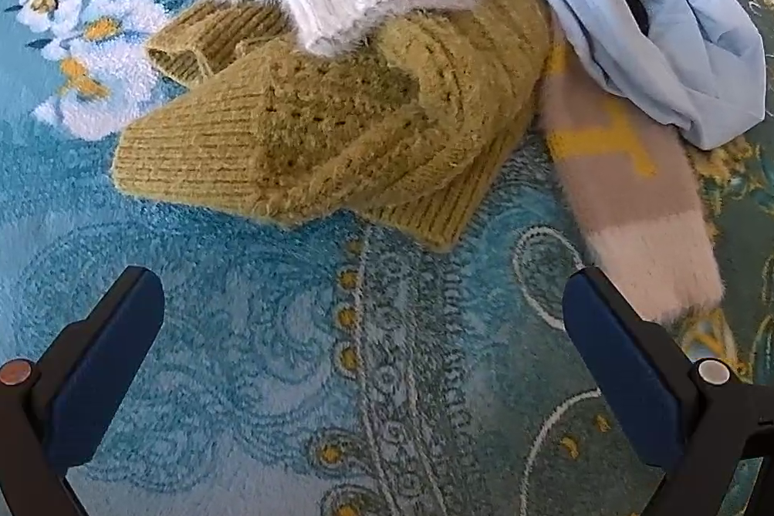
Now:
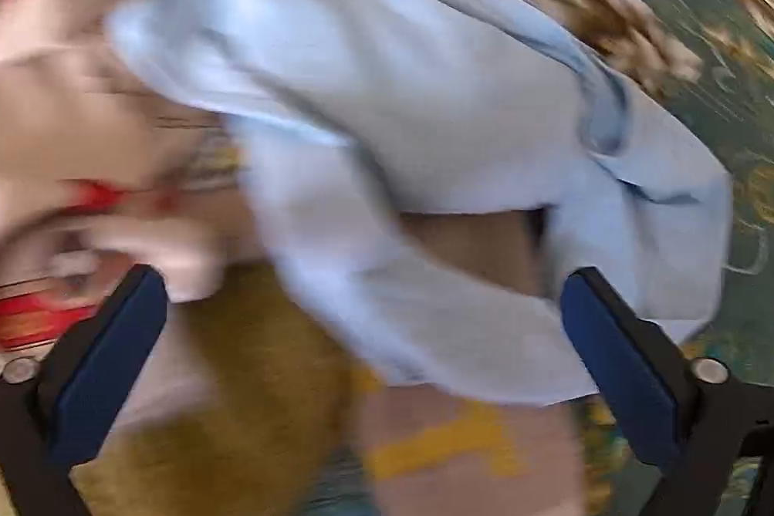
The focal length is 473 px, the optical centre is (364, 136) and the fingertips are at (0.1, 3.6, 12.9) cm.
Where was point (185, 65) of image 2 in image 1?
out of view
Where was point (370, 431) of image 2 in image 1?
[554, 113]
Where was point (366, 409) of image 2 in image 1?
[551, 95]
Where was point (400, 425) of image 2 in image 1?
[574, 115]
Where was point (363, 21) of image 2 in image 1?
out of view
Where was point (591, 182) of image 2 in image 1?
out of view
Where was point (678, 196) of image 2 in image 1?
[729, 40]
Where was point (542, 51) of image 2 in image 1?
out of view
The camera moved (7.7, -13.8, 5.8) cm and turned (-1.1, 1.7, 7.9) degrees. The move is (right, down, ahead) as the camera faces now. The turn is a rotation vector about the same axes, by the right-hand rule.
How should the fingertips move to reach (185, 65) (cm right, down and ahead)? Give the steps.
Same point in image 1: out of view, so can't triangulate
Depth by eye ≈ 14.9 cm
Right of the camera ≈ -6.0 cm
Down from the camera ≈ -2.4 cm
Offset = (right, down, depth) − fingertips = (-6.0, -2.4, 14.9) − (0.1, 3.6, 12.9) = (-6.1, -6.0, 2.0) cm
Is that point where the fingertips would close? no
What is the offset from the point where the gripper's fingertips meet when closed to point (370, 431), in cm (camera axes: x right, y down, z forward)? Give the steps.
Same point in image 1: (554, 113)
Lens distortion: too large to triangulate
Depth by eye ≈ 15.6 cm
Right of the camera ≈ 0.2 cm
Down from the camera ≈ 11.3 cm
Offset = (right, down, depth) − fingertips = (0.2, 11.3, 15.6) − (0.1, 3.6, 12.9) = (0.1, 7.7, 2.7) cm
Is that point where the fingertips would close? no
